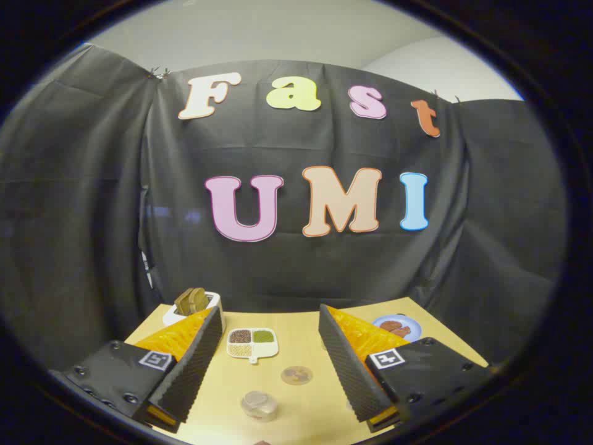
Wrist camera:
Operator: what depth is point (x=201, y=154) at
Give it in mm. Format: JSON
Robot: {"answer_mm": 713}
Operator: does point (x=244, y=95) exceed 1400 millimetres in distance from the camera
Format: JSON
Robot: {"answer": false}
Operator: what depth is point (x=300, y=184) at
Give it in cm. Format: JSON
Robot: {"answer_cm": 76.7}
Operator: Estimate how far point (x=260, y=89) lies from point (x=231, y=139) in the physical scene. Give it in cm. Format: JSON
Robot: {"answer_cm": 31.1}
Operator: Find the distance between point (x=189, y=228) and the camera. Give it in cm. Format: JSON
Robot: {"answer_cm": 74.6}
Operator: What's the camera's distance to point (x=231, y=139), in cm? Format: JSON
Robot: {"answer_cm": 71.5}
